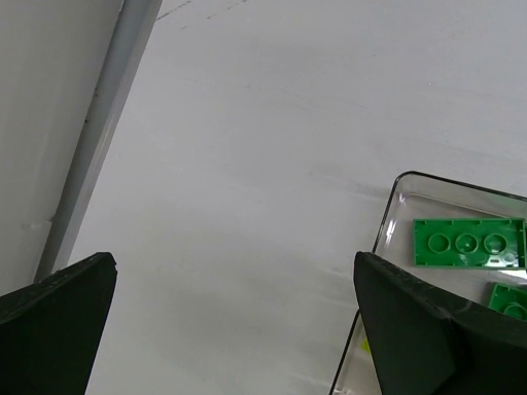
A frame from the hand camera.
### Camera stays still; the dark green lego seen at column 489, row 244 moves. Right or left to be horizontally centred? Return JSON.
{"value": "left"}

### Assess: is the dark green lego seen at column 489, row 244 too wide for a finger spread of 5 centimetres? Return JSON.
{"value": false}

